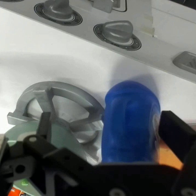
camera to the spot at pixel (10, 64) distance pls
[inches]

around 9.2 in

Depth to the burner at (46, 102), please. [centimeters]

around 23.1 cm

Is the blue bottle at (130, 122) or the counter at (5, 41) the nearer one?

the blue bottle

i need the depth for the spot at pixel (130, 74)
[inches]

around 8.4 in

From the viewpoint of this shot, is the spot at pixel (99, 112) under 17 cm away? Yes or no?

no

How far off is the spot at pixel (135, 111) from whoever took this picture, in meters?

around 0.178 m

